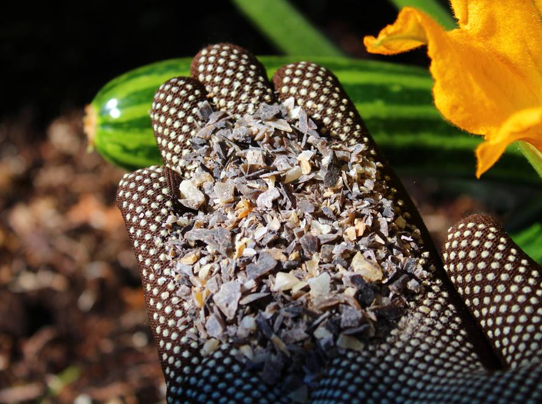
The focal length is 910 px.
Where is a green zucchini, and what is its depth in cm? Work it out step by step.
Pixel: (363, 83)
Opposite edges: (91, 105), (518, 151)
Apparent size = √((518 − 91)² + (151 − 105)²) = 429 px
Real size ≈ 21.0 cm
Depth = focal length × real size ÷ apparent size = 910 × 21.0 ÷ 429 = 44.5 cm
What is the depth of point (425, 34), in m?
0.30
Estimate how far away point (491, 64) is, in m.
0.33
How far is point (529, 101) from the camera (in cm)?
34.2
